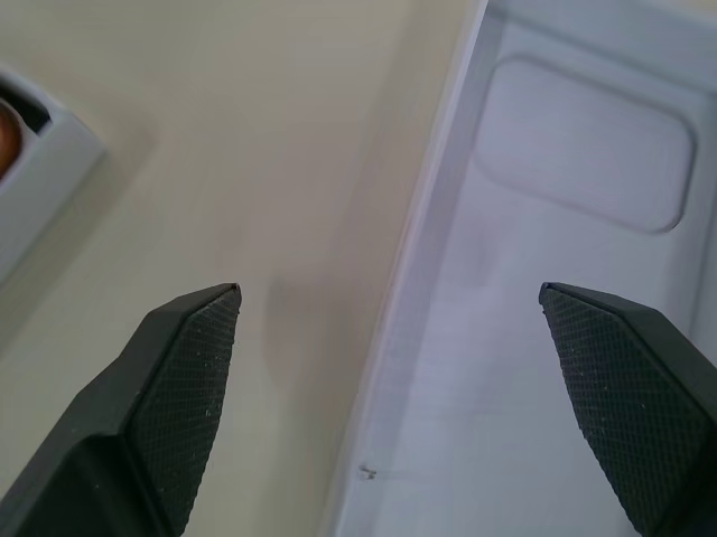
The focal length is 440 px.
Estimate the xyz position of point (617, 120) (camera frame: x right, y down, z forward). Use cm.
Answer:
(9.2, -5.1, 15.2)

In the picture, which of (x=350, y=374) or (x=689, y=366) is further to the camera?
(x=350, y=374)

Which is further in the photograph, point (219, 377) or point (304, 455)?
point (304, 455)

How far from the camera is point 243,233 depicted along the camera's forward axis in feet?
0.418

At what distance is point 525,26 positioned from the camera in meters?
0.151

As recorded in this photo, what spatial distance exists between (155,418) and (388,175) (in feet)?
0.323

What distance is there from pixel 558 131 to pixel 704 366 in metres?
0.103

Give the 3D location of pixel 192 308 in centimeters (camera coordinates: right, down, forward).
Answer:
(-2.8, 0.7, 7.7)

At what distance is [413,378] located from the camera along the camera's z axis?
0.126m

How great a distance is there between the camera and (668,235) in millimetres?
148

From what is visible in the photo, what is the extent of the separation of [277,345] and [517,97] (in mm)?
111

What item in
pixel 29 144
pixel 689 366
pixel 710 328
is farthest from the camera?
pixel 710 328

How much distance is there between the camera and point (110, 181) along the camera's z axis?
124mm

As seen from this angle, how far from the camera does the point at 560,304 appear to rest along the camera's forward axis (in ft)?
0.306

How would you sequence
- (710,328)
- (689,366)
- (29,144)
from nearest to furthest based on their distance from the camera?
(689,366), (29,144), (710,328)

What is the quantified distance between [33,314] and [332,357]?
3.16 inches

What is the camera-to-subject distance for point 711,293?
14.4 cm

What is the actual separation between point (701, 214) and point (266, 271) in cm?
14.8

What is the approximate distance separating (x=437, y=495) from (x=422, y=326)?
0.154 ft

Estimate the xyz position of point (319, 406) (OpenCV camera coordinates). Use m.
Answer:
(-0.009, 0.039, 0.123)

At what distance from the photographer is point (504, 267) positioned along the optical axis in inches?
5.34

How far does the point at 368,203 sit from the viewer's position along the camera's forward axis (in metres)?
0.135

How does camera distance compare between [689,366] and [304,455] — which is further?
[304,455]
